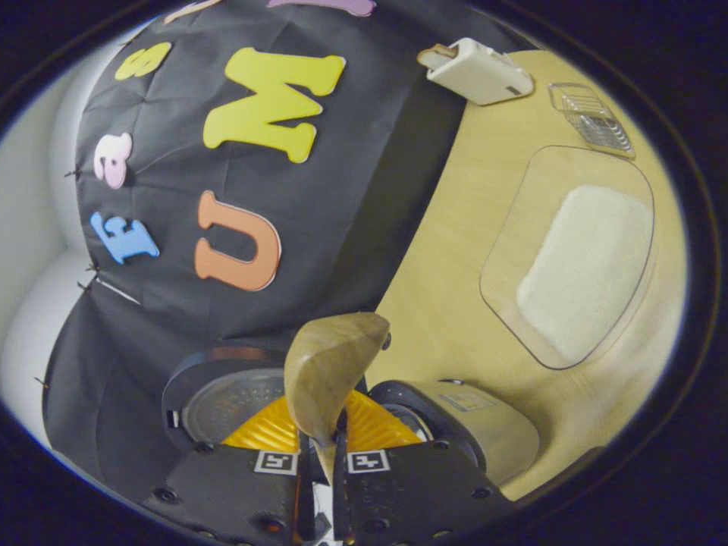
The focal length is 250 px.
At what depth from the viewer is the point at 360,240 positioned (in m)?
0.666

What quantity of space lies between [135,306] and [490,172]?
4.368ft

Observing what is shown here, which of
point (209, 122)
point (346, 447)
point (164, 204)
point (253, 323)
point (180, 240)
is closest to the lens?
point (346, 447)

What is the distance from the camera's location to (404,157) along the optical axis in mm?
540

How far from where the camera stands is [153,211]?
0.553 meters

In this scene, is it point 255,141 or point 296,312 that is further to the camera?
point 296,312

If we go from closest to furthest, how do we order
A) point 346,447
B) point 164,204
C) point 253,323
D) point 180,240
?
point 346,447 → point 164,204 → point 180,240 → point 253,323

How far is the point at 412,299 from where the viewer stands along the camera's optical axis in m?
0.626

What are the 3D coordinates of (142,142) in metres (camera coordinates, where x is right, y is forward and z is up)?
(-0.633, 0.390, 0.469)

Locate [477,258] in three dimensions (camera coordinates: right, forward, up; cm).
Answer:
(21.9, 43.2, 3.2)

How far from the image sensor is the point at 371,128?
1.605 feet

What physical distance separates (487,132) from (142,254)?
1204 millimetres

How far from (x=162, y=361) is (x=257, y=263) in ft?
1.964

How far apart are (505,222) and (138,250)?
113.1 cm

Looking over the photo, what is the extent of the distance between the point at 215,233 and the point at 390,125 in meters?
0.601

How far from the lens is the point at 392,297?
74.0 cm

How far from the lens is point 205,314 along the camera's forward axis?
0.746 m

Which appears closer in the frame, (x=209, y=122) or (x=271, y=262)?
(x=209, y=122)

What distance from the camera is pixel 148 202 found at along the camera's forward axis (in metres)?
0.530

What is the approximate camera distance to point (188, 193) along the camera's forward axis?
21.42 inches

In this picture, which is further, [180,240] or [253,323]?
[253,323]

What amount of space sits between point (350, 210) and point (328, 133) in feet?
0.765

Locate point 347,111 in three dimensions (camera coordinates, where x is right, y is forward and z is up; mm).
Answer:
(-16, 456, 435)
